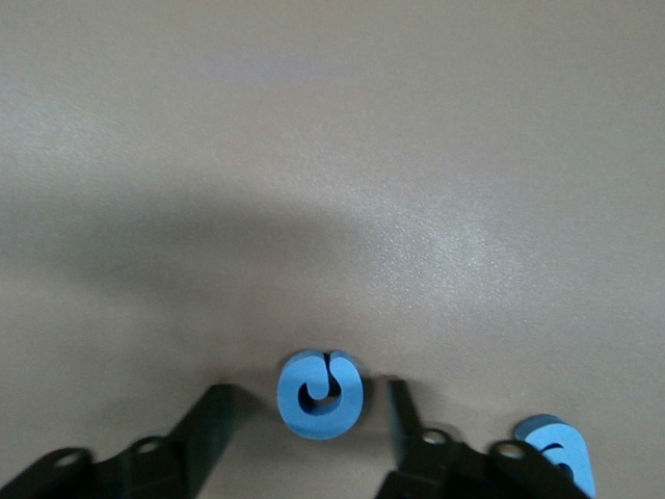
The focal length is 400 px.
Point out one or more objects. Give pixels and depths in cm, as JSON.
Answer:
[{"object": "round blue letter", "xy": [319, 394], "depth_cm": 14.5}]

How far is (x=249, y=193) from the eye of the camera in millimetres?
147

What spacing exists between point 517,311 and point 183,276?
0.416 feet

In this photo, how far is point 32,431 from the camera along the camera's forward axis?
0.477 feet

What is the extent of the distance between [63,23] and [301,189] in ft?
0.338

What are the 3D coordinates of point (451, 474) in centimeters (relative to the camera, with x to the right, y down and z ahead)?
(2.9, 5.5, 9.8)

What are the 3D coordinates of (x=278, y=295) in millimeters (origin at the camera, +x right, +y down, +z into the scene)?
(-21, 16, 149)

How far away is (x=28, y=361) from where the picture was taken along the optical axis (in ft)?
0.474

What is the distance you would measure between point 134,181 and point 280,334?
0.252 feet

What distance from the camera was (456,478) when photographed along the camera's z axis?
0.099 meters

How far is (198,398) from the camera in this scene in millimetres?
148

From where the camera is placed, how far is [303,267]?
0.149 metres

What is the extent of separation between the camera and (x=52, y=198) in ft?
0.471

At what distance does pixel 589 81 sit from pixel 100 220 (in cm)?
19.1

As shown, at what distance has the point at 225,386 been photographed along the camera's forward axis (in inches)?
5.85
